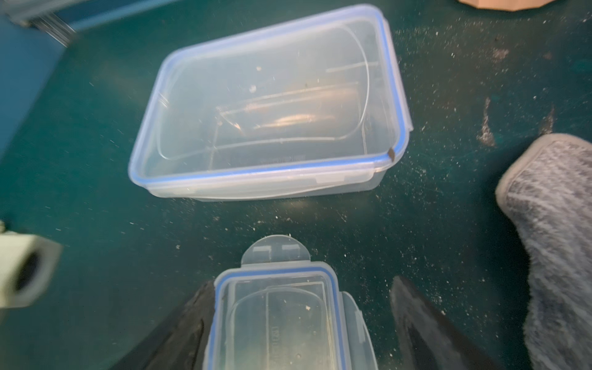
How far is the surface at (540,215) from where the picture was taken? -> 0.150 m
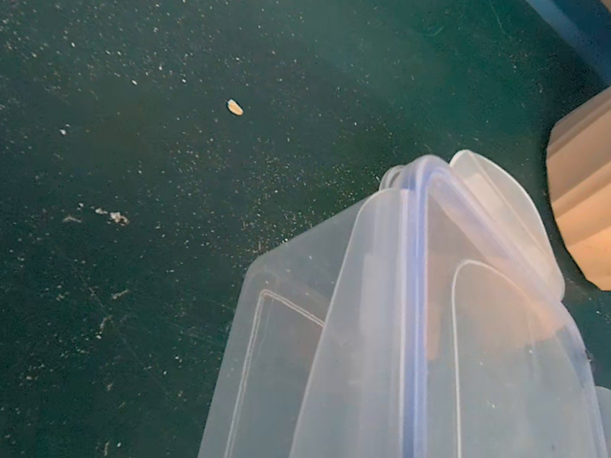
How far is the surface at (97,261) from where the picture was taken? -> 0.169 m
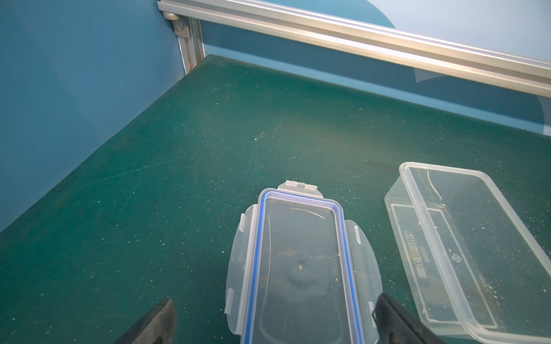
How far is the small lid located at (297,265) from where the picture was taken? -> 0.163 m
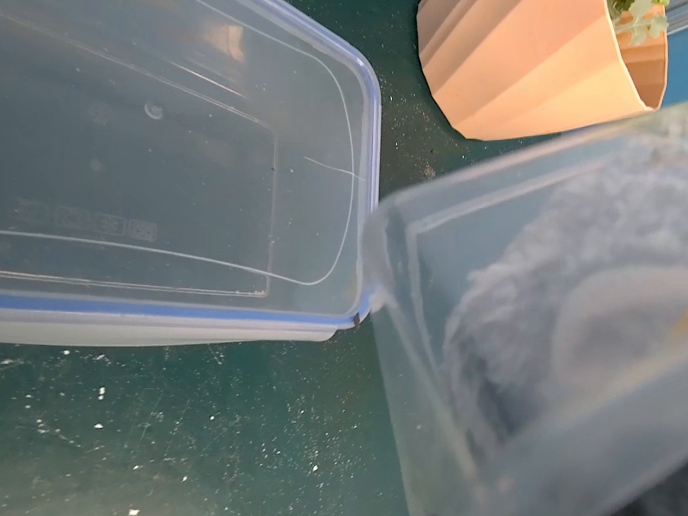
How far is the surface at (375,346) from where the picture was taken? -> 0.360 m
